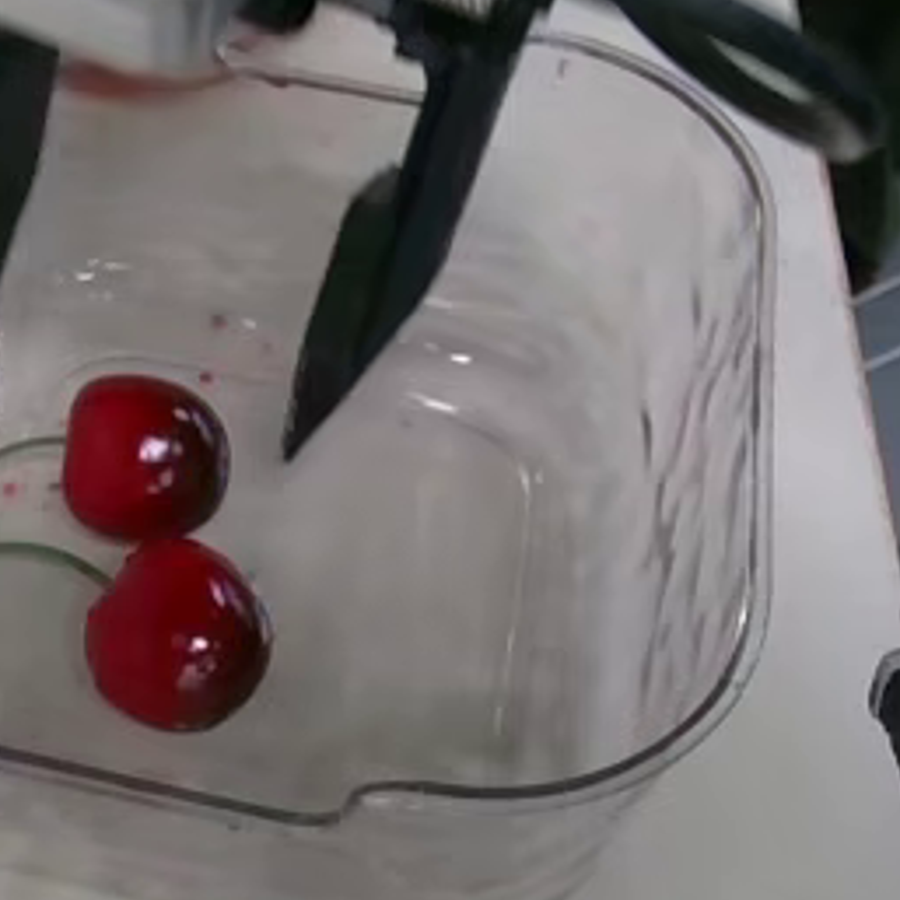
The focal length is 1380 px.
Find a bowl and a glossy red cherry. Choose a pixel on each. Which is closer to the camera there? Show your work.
Bowl: at (506, 562), depth ≈ 26.8 cm
Glossy red cherry: at (180, 628), depth ≈ 22.5 cm
Depths: 22.5 < 26.8
Closer to the camera: glossy red cherry
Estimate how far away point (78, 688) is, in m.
0.246
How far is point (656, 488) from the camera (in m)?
0.283
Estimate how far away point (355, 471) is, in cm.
27.7
